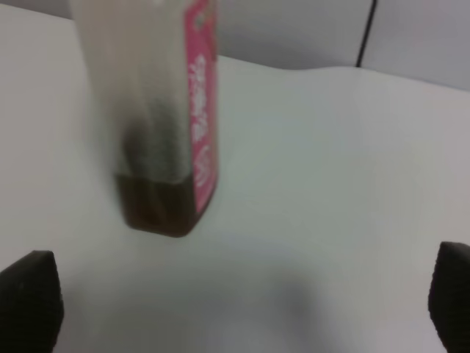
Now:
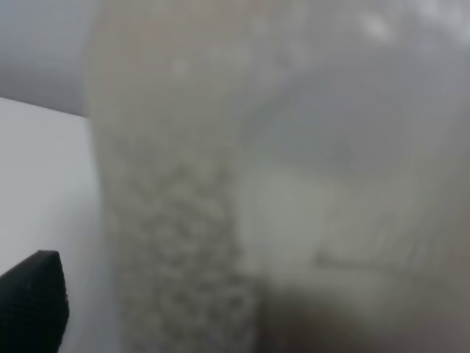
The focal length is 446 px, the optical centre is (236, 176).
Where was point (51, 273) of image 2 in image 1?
on the gripper
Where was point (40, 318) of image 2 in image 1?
on the gripper
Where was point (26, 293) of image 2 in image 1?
on the gripper
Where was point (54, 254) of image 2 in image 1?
on the gripper
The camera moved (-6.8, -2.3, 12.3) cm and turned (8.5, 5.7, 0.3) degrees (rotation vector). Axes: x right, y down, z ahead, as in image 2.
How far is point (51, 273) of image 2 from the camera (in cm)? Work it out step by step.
Match in image 1: it moves with the camera, so can't triangulate
Depth ≈ 10.9 cm
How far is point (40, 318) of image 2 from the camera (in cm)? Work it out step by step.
Match in image 1: it moves with the camera, so can't triangulate
Depth ≈ 10.4 cm
